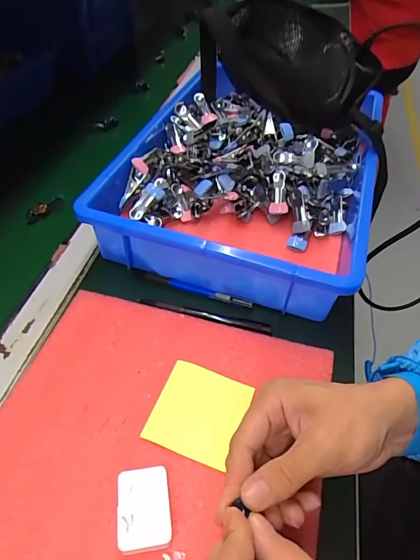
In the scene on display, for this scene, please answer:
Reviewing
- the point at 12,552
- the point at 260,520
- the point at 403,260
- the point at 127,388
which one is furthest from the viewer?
the point at 403,260

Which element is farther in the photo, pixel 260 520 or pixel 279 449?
pixel 279 449

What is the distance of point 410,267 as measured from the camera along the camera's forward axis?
203.0cm

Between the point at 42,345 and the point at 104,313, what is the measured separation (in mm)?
65

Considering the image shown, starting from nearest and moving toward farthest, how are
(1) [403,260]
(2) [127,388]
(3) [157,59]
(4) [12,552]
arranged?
1. (4) [12,552]
2. (2) [127,388]
3. (3) [157,59]
4. (1) [403,260]

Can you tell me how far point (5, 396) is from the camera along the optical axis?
0.34m

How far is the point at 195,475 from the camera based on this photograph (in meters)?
0.30

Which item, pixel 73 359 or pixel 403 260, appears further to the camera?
pixel 403 260

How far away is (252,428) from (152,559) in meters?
0.11

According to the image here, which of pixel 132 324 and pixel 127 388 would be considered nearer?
pixel 127 388

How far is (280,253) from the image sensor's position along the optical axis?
47.1cm

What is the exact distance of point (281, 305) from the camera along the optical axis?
411 millimetres

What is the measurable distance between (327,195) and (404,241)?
171.3cm

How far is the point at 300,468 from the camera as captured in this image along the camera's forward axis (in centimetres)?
23.9

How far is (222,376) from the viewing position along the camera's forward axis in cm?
35.8

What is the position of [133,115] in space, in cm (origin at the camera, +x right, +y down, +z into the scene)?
(-17.0, -36.5, 87.6)

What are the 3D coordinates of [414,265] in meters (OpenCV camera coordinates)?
(1.060, -0.076, 2.039)

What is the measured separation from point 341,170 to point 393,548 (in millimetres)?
408

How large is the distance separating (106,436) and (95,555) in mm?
80

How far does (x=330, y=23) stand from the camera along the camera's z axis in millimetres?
608

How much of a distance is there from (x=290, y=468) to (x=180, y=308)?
0.675 feet

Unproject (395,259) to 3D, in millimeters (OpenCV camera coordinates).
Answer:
(950, -104, 2014)

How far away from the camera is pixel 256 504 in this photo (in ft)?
0.77
